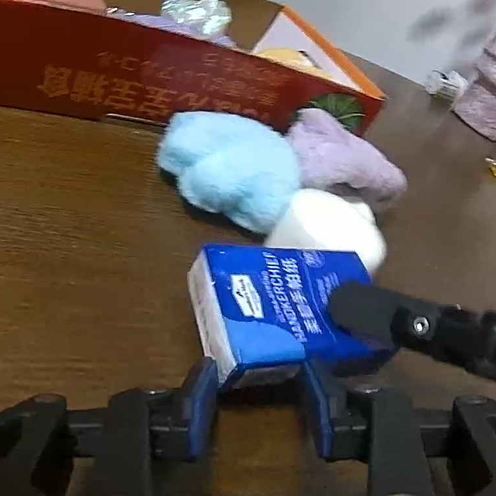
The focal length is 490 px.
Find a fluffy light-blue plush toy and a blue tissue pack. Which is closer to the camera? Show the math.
Fluffy light-blue plush toy: at (233, 167), depth ≈ 25.5 cm
Blue tissue pack: at (258, 302), depth ≈ 17.2 cm
Comparison: 17.2 < 25.5
Answer: blue tissue pack
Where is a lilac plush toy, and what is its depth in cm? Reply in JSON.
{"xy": [334, 161], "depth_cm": 28.7}
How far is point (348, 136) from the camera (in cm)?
30.9
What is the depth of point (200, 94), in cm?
29.7
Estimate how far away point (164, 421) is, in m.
0.100
